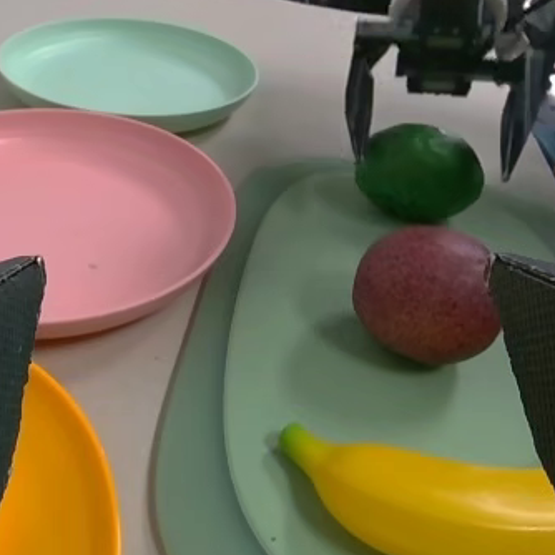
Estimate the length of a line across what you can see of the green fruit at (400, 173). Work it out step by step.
True size: about 6.9 cm
Edges: (356, 173), (482, 173)
Apparent size = 482 - 356 = 126 px
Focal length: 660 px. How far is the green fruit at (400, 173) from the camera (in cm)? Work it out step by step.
Distance = focal length * true size / apparent size = 660 * 6.9 / 126 = 36.1 cm
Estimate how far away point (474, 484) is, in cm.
19.9
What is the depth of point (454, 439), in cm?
24.7
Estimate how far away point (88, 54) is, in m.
0.545
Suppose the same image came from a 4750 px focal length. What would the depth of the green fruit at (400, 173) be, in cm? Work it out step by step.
Distance = focal length * true size / apparent size = 4750 * 6.9 / 126 = 260.1 cm
